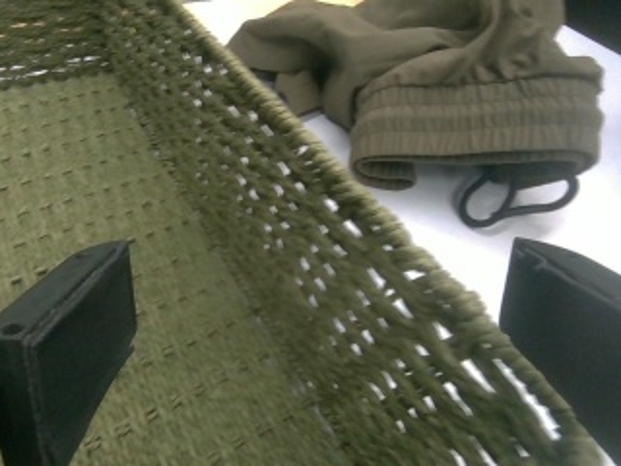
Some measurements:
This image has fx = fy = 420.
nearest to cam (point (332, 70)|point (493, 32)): point (493, 32)
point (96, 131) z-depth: 29.0 cm
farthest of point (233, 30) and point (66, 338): point (233, 30)
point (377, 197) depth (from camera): 31.1 cm
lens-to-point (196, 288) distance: 22.7 cm
